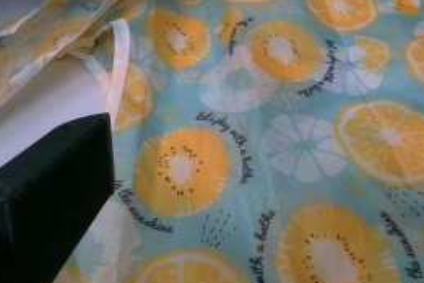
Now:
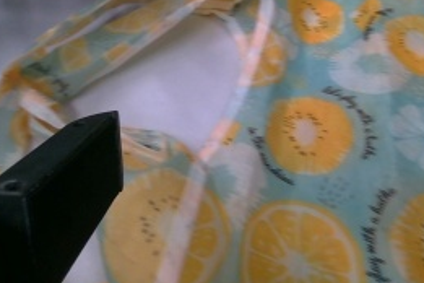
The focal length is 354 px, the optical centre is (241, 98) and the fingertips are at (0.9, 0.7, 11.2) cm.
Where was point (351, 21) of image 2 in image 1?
[216, 37]
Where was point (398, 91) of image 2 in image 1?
[267, 103]
